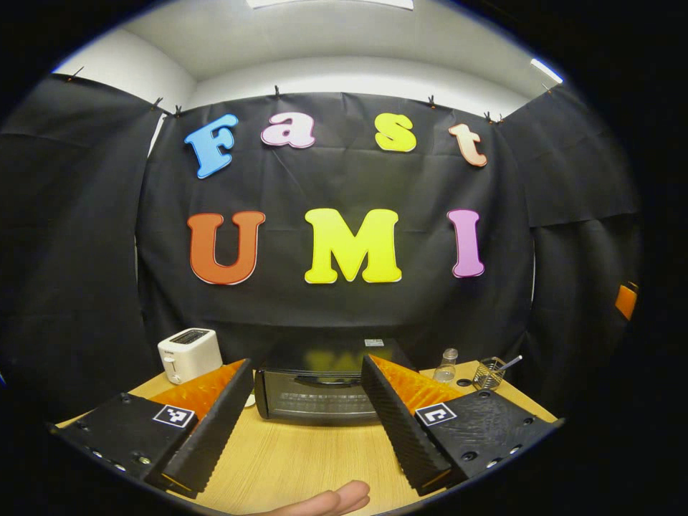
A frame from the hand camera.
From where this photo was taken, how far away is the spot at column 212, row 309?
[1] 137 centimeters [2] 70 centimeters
2
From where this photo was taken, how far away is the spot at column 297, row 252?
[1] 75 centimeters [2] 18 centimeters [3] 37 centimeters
1
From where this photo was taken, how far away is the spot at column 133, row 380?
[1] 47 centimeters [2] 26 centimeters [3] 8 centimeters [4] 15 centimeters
1
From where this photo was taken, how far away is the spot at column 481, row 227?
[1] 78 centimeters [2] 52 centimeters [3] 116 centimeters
1
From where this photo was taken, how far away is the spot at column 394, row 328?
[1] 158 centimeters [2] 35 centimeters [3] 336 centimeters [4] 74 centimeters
4
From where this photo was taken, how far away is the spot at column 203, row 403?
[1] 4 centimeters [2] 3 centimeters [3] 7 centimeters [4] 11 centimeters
3
